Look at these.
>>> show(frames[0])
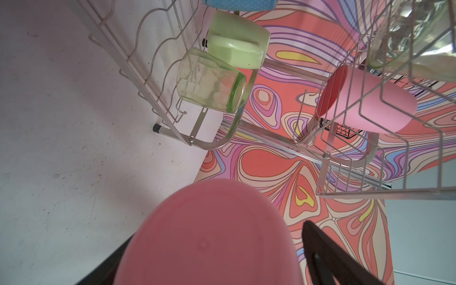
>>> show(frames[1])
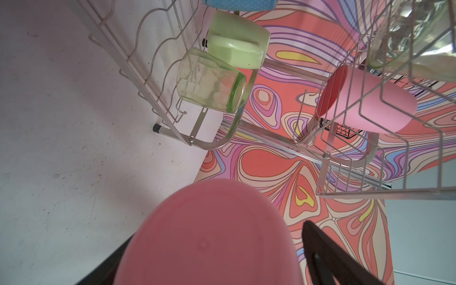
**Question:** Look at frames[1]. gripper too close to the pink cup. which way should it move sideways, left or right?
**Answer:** left

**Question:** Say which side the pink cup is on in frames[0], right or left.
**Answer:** right

